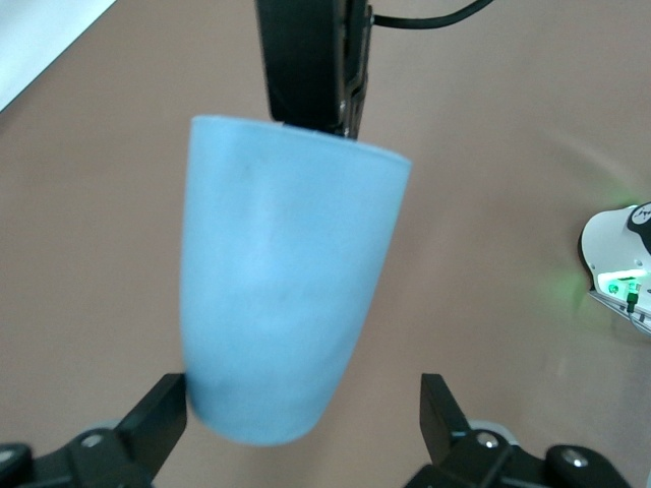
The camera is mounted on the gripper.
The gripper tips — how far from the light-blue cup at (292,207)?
Estimated at 9.0 cm.
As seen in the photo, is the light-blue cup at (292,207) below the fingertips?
No.
